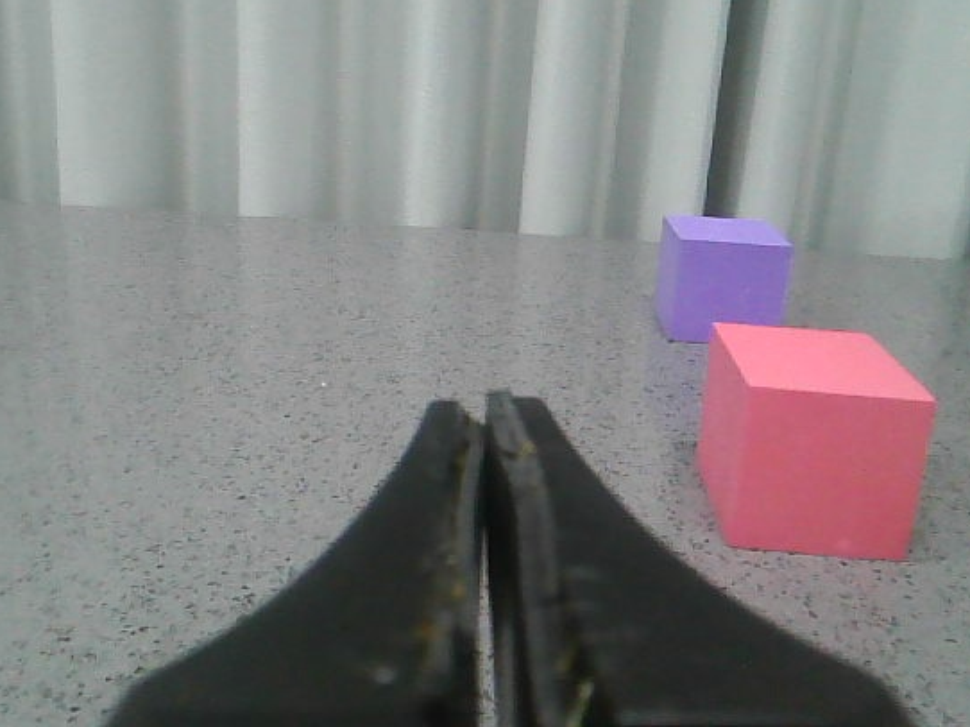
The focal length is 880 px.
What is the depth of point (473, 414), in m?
0.386
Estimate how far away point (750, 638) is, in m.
0.066
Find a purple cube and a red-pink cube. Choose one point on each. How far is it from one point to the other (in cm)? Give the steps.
Purple cube: at (723, 269), depth ≈ 47.7 cm
Red-pink cube: at (815, 421), depth ≈ 28.7 cm
Gap in the image plane ≈ 5.2 cm
Depth gap = 47.7 - 28.7 = 19.0 cm
Total distance = sqrt(gap in the image plane^2 + depth gap^2) = sqrt(5.2^2 + 19.0^2) = 19.7 cm
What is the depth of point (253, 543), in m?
0.288
